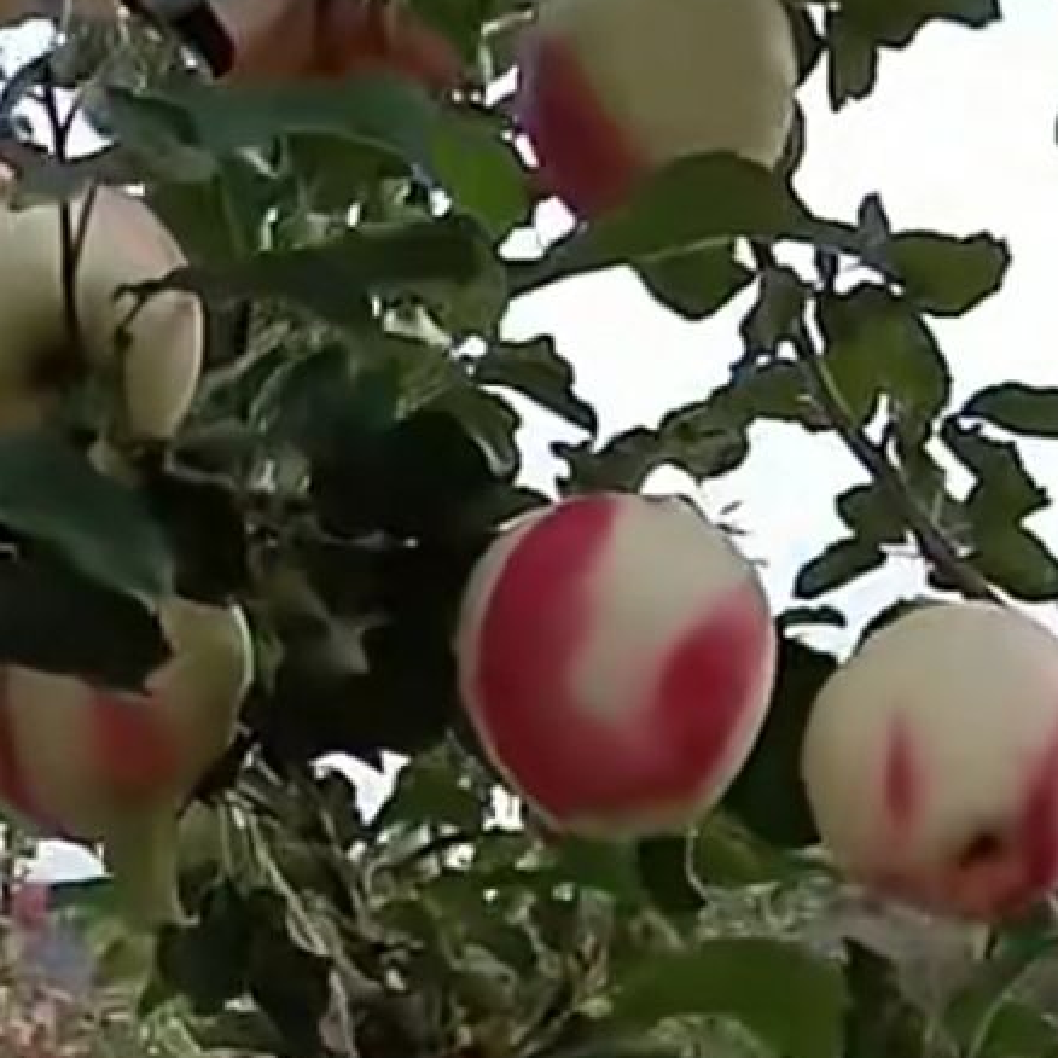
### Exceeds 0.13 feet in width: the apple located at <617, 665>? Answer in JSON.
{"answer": true}

